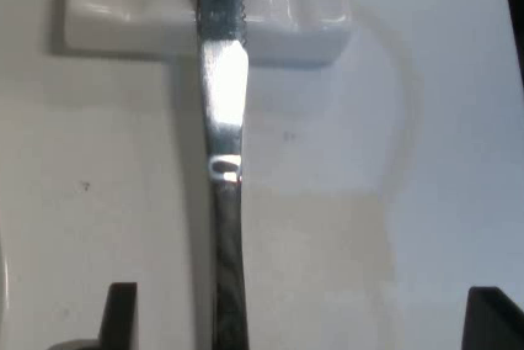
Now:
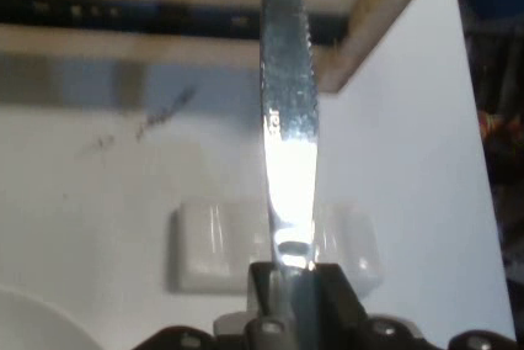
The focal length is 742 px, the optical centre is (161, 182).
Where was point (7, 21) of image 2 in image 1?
out of view
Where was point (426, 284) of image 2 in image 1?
[409, 56]
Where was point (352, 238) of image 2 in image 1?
out of view
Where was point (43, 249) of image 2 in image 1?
out of view
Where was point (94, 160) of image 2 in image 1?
out of view
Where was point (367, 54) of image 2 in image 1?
out of view
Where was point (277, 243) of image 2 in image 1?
moved
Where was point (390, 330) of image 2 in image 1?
on the gripper
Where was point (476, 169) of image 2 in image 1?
out of view
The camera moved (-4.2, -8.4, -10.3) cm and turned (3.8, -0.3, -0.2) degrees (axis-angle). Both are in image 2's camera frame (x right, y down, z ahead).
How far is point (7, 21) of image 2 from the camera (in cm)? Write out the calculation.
Match in image 1: out of view, so can't triangulate
Depth ≈ 35.1 cm
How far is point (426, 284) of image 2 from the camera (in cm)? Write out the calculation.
Match in image 1: (409, 56)
Lens distortion: small
With the camera's turn undone = (409, 56) rotated by (-3.8, 0.3, 0.2) degrees = (411, 107)
Disparity in y = 107 - 284 = -177 px
Pixels from centre = 107 - 182 = -75 px
Depth = (focal length · move down - pixels from centre · move ahead) / disparity = (742 · (-8.4) - (-75) · (-10.3)) / (-177) = (-6232.8 - 772.5) / (-177) = -7005.3 / (-177) = 39.6 cm
